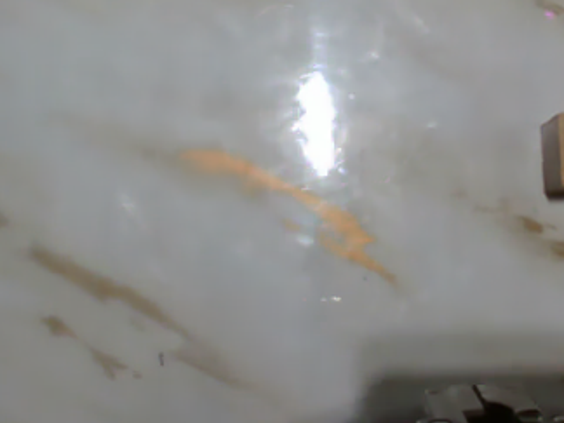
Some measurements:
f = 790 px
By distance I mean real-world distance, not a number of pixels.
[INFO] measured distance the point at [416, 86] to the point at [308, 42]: 5 centimetres
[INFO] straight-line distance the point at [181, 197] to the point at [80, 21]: 9 centimetres
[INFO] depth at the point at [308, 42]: 35 centimetres
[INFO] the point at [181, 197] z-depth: 35 centimetres
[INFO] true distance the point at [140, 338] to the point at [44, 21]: 14 centimetres
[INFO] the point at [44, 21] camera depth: 35 centimetres
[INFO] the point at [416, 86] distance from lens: 34 centimetres
